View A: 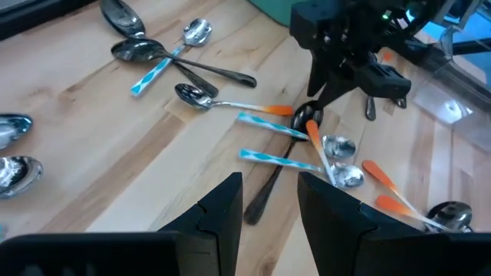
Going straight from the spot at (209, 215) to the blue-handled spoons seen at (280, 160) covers 26.6 centimeters.
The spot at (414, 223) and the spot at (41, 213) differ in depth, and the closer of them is the spot at (41, 213).
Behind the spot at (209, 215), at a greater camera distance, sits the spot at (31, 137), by 18.3 centimeters.
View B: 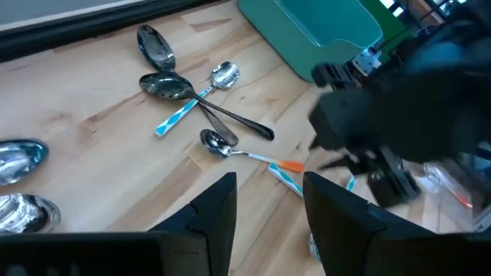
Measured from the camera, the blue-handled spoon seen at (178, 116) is 30.9 centimeters away.
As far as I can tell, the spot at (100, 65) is 30.5 centimeters from the camera.
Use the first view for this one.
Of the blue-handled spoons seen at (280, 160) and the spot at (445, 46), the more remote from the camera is the spot at (445, 46).
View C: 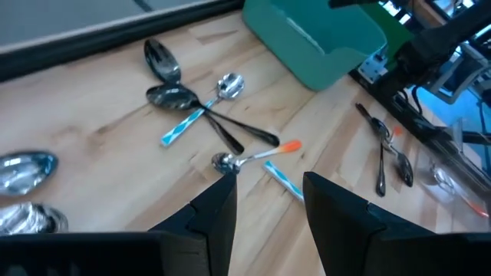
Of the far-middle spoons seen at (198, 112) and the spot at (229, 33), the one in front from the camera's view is the far-middle spoons seen at (198, 112).
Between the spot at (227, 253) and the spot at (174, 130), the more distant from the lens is the spot at (174, 130).
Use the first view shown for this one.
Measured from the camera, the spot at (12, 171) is 20.1 centimeters away.
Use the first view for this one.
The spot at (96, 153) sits 26.2 centimeters from the camera.
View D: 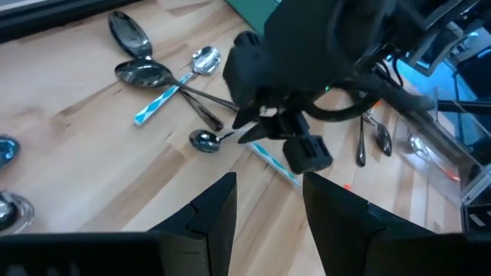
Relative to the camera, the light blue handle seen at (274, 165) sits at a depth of 35.2 centimeters.
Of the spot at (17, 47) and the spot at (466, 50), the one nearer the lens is the spot at (17, 47).
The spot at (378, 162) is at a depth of 47.7 centimeters.
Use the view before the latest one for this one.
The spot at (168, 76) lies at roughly 34.2 centimeters from the camera.
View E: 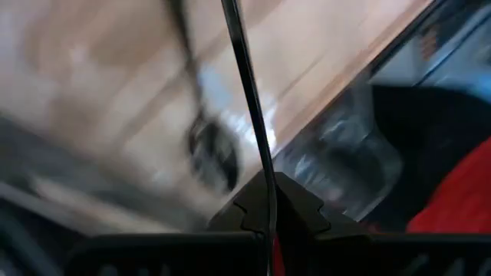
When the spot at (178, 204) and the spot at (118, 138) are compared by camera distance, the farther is the spot at (178, 204).
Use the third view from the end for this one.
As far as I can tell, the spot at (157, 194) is 27.3 centimeters from the camera.
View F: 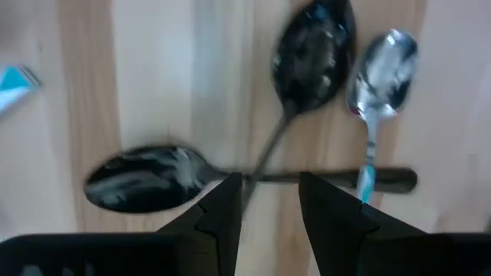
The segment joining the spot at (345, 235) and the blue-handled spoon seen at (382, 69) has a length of 10.8 centimeters.
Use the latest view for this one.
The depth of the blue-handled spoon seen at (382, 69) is 13.7 centimeters.
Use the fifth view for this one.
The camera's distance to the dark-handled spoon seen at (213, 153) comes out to 23.6 centimeters.
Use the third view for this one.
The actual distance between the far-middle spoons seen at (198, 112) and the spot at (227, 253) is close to 27.6 centimeters.
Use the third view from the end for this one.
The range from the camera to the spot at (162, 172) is 27.8 centimeters.
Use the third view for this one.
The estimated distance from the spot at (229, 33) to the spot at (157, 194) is 34.2 centimeters.
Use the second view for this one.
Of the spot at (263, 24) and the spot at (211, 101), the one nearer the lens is the spot at (211, 101).
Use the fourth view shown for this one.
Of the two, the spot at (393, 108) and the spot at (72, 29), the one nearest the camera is the spot at (72, 29).
